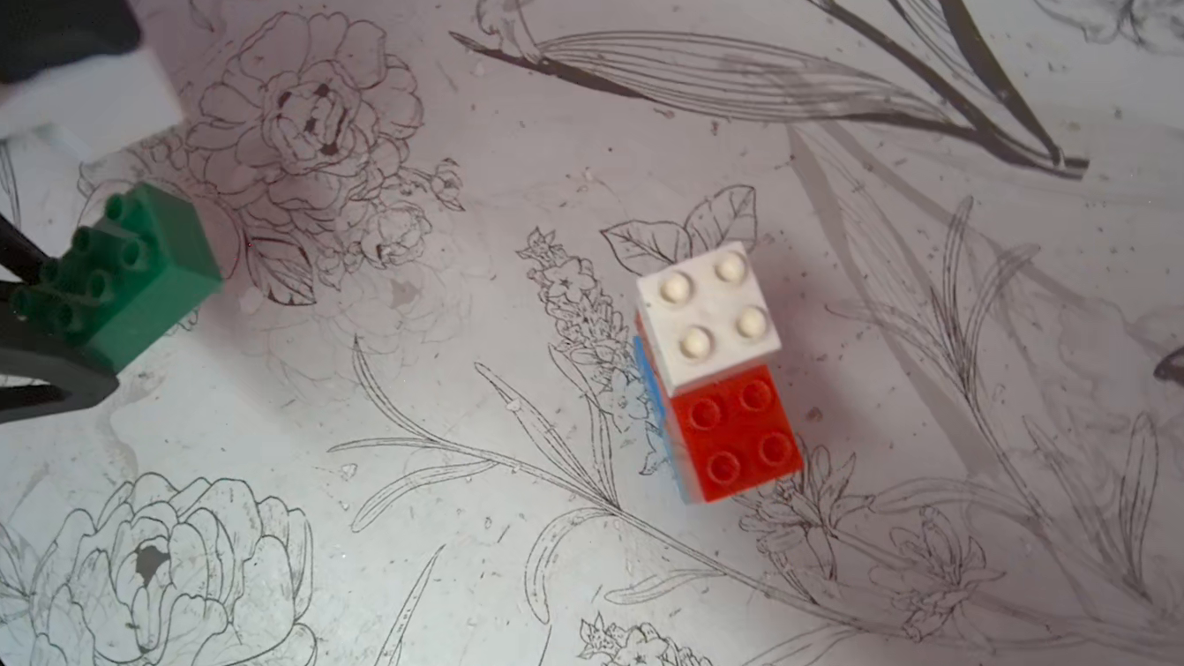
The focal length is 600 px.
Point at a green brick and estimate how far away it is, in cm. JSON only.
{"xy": [134, 275], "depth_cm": 18.5}
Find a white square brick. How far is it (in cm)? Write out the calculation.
Position in the image: (710, 333)
Endpoints: (681, 261), (725, 375)
Span in the image = sqrt((725 - 681)^2 + (375 - 261)^2) = 122 px
Physical span: about 3.3 cm
Depth = focal length * physical span / span in the image = 600 * 3.3 / 122 = 16.2 cm
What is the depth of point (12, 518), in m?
0.27
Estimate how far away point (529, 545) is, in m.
0.24
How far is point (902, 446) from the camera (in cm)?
23.2
